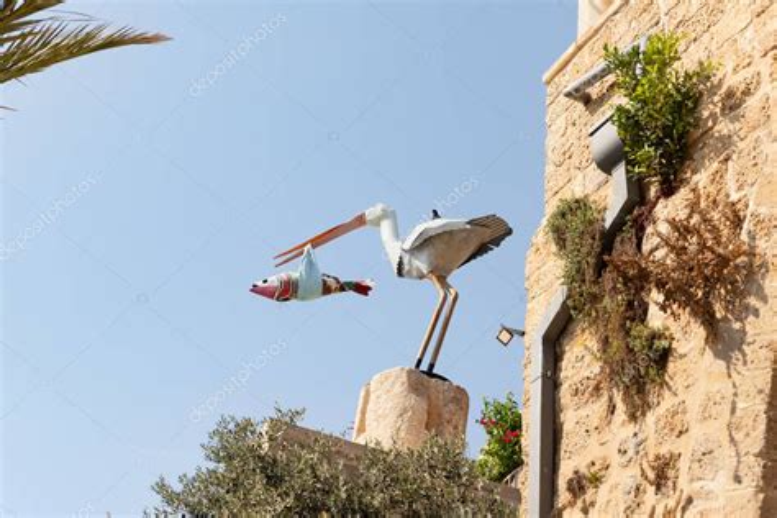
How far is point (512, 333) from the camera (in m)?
11.148
